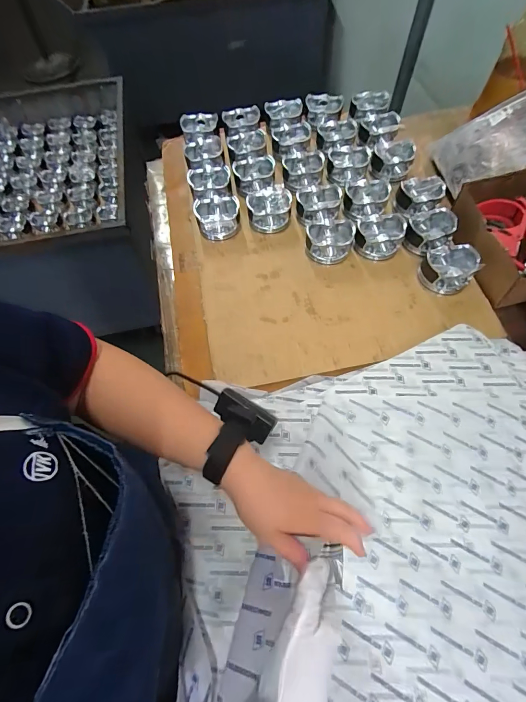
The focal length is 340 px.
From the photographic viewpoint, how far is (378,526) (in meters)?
0.409

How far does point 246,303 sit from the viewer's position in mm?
583

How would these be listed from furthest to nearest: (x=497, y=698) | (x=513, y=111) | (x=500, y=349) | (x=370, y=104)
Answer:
1. (x=370, y=104)
2. (x=513, y=111)
3. (x=500, y=349)
4. (x=497, y=698)

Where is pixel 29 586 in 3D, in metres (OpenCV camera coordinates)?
(-0.127, 0.128, 0.187)

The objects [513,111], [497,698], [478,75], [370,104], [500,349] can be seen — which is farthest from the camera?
[478,75]

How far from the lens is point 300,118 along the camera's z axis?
744mm

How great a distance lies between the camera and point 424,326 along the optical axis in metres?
0.558

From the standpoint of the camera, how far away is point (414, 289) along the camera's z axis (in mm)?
585

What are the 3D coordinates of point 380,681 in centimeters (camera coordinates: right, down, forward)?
(12.1, 33.8, 35.1)

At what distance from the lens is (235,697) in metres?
0.308

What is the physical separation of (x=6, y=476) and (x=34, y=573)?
56 millimetres

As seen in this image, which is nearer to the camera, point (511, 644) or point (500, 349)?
point (511, 644)

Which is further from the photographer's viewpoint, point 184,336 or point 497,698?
point 184,336

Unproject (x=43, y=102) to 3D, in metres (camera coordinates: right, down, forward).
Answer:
(-0.787, -0.896, 1.222)

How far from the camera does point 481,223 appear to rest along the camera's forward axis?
550 millimetres

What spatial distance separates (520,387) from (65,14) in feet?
7.278

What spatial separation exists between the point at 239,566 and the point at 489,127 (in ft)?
2.641

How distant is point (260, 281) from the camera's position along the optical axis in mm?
601

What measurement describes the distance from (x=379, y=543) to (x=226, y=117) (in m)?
0.845

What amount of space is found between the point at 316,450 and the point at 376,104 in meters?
0.788

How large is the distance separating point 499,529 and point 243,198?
0.671 metres

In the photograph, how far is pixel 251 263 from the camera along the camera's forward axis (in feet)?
2.051

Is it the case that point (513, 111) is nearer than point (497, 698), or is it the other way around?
point (497, 698)
